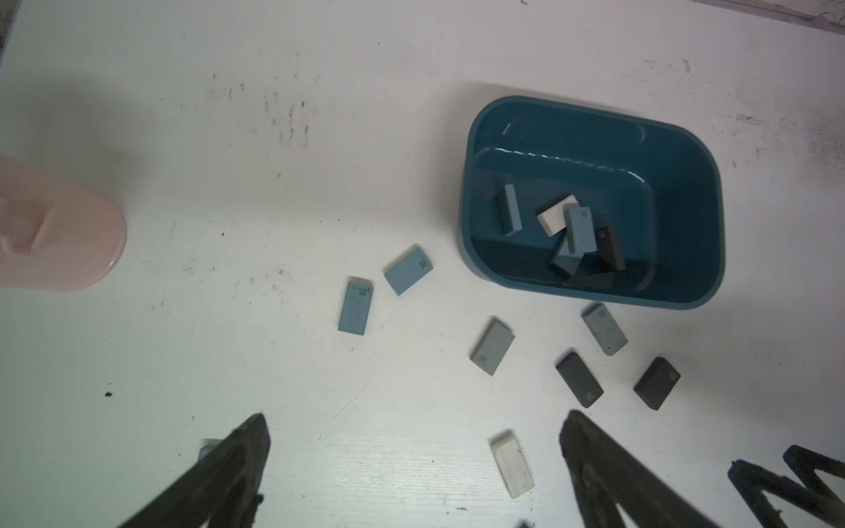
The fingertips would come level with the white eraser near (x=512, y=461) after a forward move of 10.4 cm.
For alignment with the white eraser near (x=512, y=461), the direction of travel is right.
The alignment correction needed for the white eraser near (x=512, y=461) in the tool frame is 8.7 cm to the right and 19.3 cm down.
